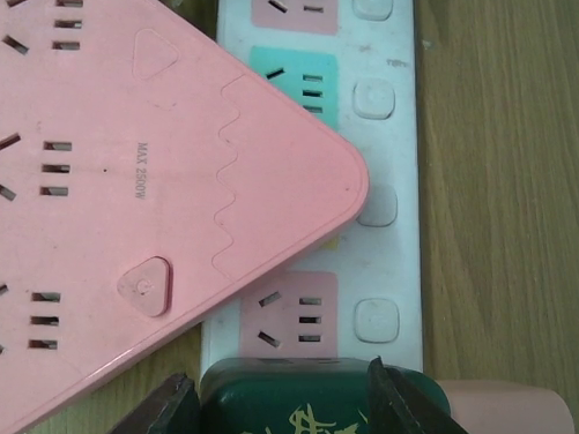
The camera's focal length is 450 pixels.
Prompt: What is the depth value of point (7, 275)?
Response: Approx. 0.113 m

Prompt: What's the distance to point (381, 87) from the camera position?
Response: Approx. 0.176 m

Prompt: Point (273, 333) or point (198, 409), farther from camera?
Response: Point (273, 333)

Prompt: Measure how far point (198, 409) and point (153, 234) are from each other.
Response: Approx. 0.050 m

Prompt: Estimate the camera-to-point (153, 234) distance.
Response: Approx. 0.122 m

